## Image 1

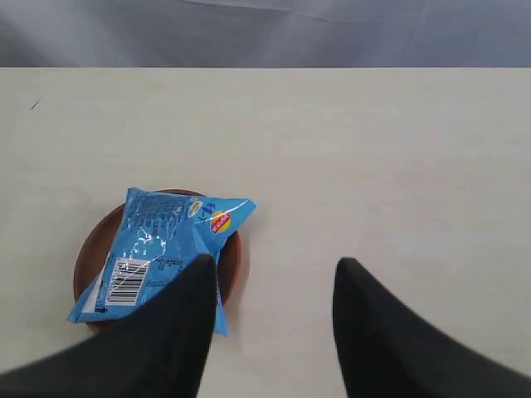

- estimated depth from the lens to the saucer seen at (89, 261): 14.7 in
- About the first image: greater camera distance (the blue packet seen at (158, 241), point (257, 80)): point (257, 80)
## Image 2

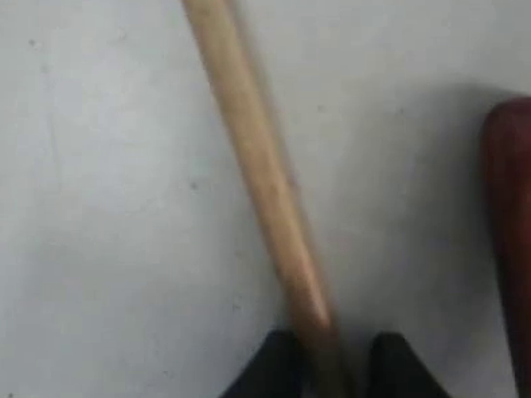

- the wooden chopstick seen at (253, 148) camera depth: 4.4 in
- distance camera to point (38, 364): 5.0 in
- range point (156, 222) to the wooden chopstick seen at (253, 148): 0.9 in
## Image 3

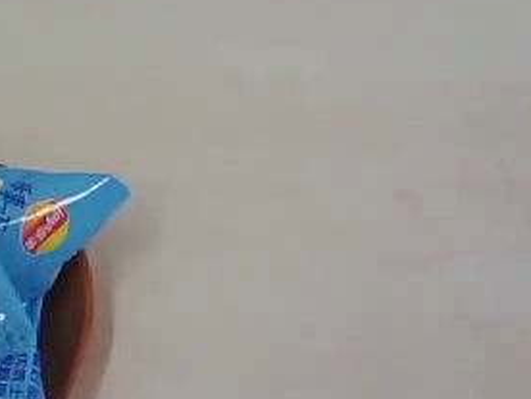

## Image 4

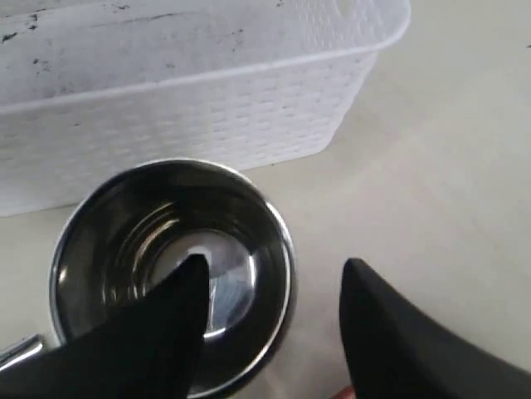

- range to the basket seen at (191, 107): 5.6 in
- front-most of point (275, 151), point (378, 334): point (378, 334)
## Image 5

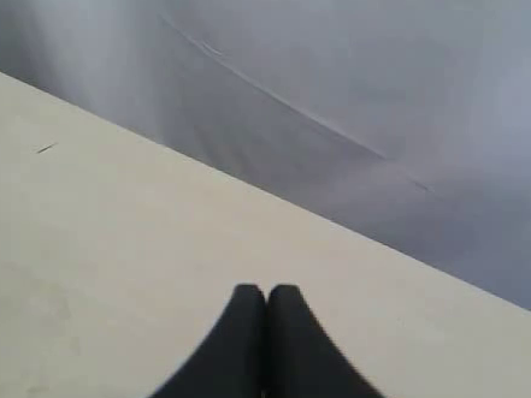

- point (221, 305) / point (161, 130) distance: 22.9 in
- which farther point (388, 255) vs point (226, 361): point (388, 255)
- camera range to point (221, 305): 18.2 in
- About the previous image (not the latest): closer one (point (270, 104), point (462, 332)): point (270, 104)
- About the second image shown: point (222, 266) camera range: 4.7 in
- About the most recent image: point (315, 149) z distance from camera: 34.9 in
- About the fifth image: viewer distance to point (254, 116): 35.3 in
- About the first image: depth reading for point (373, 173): 16.7 in
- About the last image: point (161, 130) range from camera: 38.9 in
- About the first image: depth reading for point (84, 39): 35.0 in
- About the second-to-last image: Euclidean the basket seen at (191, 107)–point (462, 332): 6.0 in
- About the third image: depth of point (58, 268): 13.5 in
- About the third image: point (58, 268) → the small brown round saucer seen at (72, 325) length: 0.9 in
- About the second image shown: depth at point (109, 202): 4.6 in
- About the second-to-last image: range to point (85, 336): 2.9 in
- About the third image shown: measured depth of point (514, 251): 15.4 in
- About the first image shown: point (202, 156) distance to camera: 17.8 in
